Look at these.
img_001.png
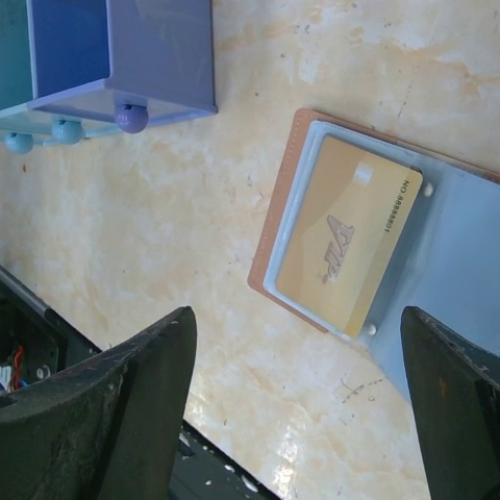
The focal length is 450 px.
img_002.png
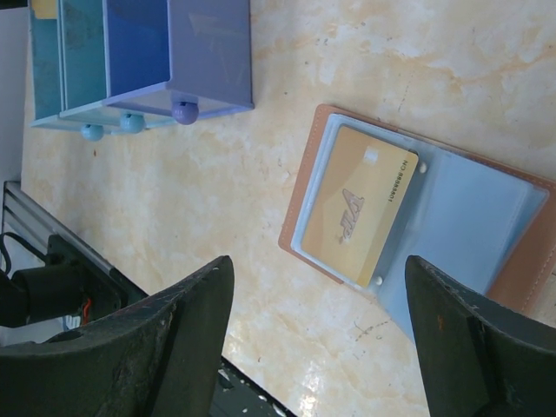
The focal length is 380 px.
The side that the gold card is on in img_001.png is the right.
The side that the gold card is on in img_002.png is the right.
